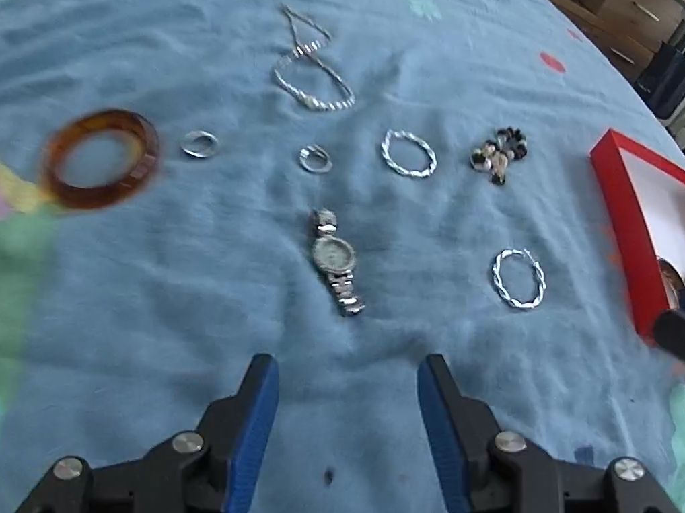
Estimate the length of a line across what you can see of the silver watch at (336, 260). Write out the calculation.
Actual span ≈ 5.9 cm
Opposite edges: (313, 217), (362, 309)
Apparent span = √((362 − 313)² + (309 − 217)²) = 104 px
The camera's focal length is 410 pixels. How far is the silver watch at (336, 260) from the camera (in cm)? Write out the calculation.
Distance = focal length × actual span / apparent span = 410 × 5.9 / 104 = 23.3 cm
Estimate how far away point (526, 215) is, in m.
0.273
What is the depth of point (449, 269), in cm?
23.5
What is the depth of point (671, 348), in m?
0.137
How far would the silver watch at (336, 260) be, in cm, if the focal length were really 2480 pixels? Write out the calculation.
Distance = focal length × actual span / apparent span = 2480 × 5.9 / 104 = 140.7 cm
